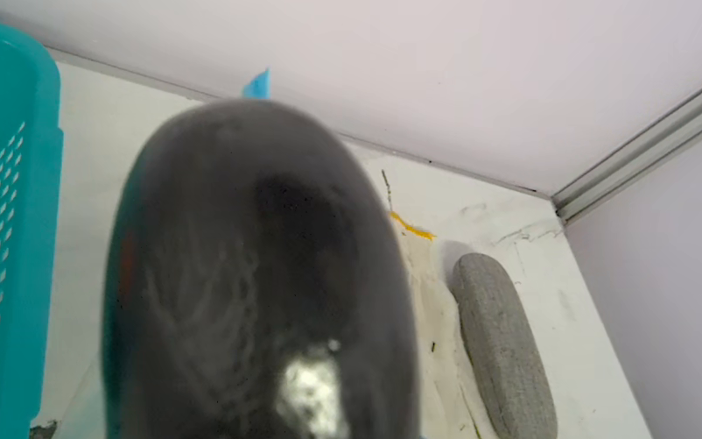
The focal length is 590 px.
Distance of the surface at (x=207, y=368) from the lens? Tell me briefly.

The camera sees the surface at (x=207, y=368) at a depth of 2.4 inches.

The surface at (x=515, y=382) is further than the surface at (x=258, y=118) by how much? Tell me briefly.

Relative to the surface at (x=258, y=118), the surface at (x=515, y=382) is further back by 18.1 inches.

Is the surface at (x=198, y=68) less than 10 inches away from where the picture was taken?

No

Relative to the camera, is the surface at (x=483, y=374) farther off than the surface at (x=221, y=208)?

Yes

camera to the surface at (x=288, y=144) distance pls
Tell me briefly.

The surface at (x=288, y=144) lies at roughly 2.8 inches from the camera.

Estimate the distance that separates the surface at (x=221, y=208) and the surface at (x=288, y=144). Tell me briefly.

The Euclidean distance from the surface at (x=221, y=208) to the surface at (x=288, y=144) measures 0.5 inches.

